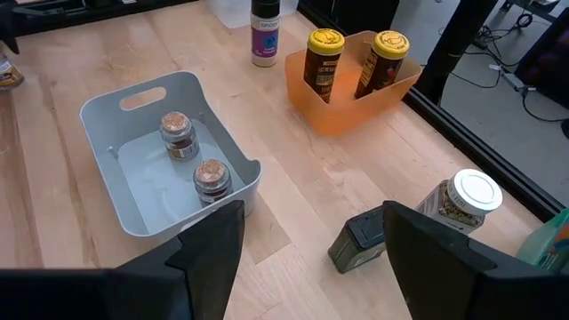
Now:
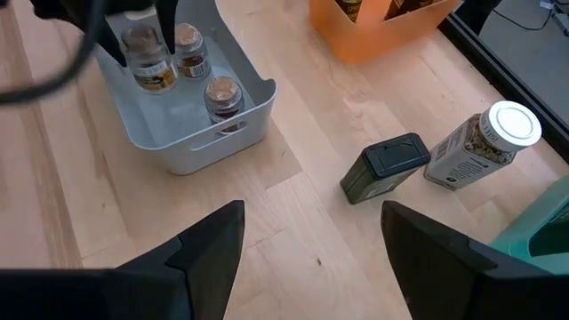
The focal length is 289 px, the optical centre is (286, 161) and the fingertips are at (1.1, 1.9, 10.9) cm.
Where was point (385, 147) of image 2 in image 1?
[366, 218]
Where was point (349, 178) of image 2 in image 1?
[336, 247]
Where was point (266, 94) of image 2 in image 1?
[251, 175]
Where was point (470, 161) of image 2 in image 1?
[446, 224]
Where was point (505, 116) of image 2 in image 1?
[468, 183]
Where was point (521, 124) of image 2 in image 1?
[483, 190]
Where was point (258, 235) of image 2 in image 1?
[250, 313]
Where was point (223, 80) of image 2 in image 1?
[211, 162]
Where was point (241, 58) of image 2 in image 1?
[227, 139]
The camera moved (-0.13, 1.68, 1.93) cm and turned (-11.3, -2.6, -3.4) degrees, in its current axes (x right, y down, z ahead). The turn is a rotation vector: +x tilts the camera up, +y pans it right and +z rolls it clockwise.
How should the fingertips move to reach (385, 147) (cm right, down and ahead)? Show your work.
Match in image 1: (366, 218)
Lens distortion: small
With the camera's turn undone = (366, 218) rotated by (11.3, 2.6, 3.4) degrees = (377, 166)
Disparity in y = 166 - 147 = 19 px
Pixels from centre = 166 - 161 = 5 px
Depth = (focal length × move down - pixels from centre × move ahead) / disparity = (289 × 1.68 - 5 × 1.93) / 19 = (485.52 - 9.65) / 19 = 475.87 / 19 = 25.0 cm
Right of the camera = (x - centre x) × depth / focal length = (385 - 286) × 25.0 / 289 = 8.6 cm
Down from the camera = (y - centre y) × depth / focal length = (147 - 161) × 25.0 / 289 = -1.2 cm
Offset = (right, down, depth) - fingertips = (8.6, -1.2, 25.0) - (1.1, 1.9, 10.9) = (7.5, -3.1, 14.1) cm
Between the fingers? no
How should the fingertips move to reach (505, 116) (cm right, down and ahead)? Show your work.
Match in image 1: (468, 183)
Lens distortion: small, but the shift is too small to rely on once the turn is undone
Depth by eye ≈ 24.0 cm
Right of the camera ≈ 18.5 cm
Down from the camera ≈ -3.8 cm
Offset = (right, down, depth) - fingertips = (18.5, -3.8, 24.0) - (1.1, 1.9, 10.9) = (17.4, -5.7, 13.1) cm
Between the fingers? no
